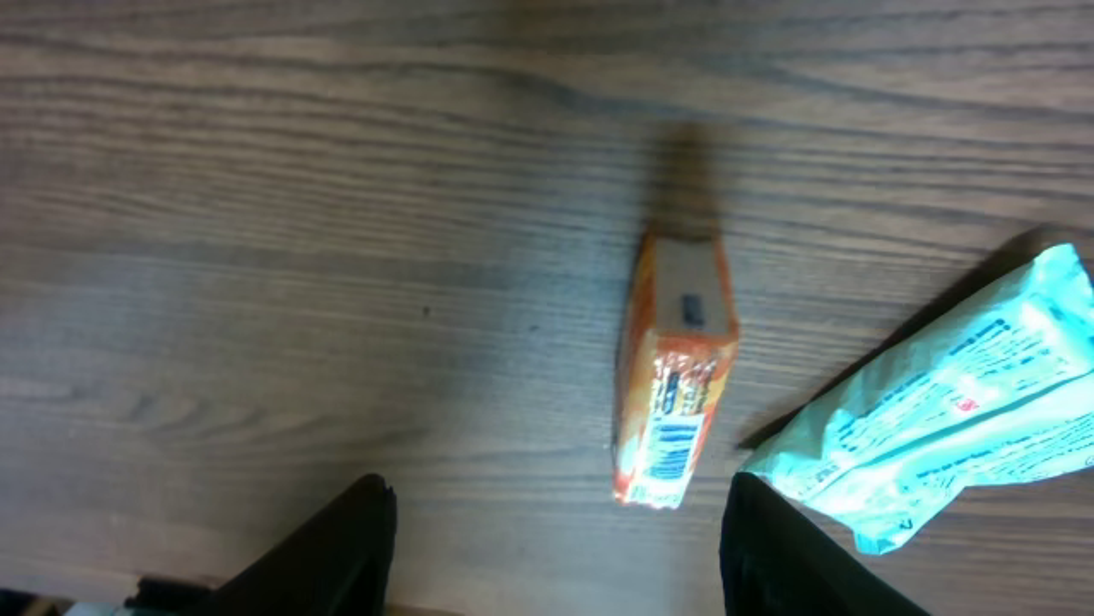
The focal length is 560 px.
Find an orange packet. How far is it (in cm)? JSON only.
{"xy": [681, 331], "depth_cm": 14.0}
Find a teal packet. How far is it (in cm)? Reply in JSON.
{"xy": [963, 413], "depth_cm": 17.6}
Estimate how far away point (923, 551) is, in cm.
25.7
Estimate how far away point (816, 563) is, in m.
0.062
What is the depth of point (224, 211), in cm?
19.9
